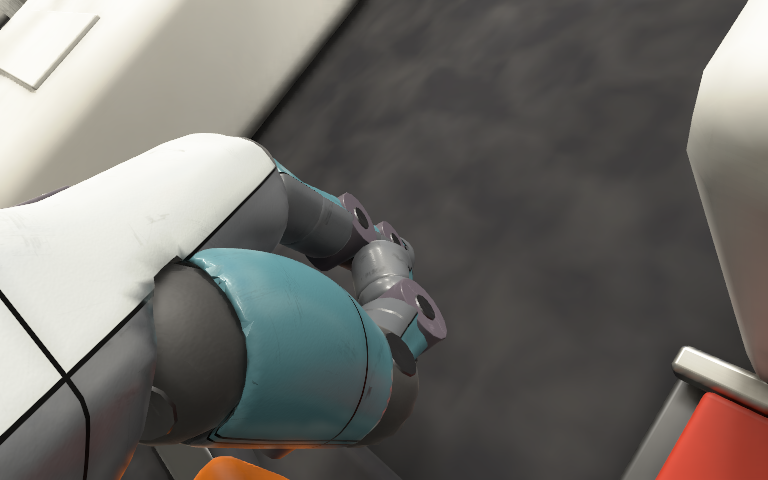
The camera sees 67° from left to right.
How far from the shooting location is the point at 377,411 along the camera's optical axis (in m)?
0.129

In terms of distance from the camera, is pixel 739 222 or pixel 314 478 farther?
pixel 314 478

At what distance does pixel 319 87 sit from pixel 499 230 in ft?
0.925

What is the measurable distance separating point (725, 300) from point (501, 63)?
0.238m

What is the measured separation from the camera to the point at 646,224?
29.3cm

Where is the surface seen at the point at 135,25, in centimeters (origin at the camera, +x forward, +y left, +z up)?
(46.7, 19.9, 17.2)

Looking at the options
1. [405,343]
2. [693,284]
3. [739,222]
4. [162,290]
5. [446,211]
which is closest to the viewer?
[162,290]

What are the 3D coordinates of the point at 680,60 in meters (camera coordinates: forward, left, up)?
(0.336, -0.171, 0.103)

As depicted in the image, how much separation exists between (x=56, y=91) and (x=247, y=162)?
0.402 metres

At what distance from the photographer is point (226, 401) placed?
0.317ft

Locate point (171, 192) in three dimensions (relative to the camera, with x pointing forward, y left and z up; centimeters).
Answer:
(10.8, 3.9, 0.9)

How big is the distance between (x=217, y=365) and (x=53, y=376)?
2.6 centimetres

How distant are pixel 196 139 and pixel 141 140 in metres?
0.387

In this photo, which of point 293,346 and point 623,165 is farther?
point 623,165

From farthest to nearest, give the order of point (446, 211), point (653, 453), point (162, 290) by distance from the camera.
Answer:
point (446, 211), point (653, 453), point (162, 290)

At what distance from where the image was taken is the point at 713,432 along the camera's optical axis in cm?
20.0

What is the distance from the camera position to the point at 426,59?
1.570ft

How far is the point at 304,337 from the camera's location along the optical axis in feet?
0.344

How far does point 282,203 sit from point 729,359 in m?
0.201

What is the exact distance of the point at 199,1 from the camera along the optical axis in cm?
48.5

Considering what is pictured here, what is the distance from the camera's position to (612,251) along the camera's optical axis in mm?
296

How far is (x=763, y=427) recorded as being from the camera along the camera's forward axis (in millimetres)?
193
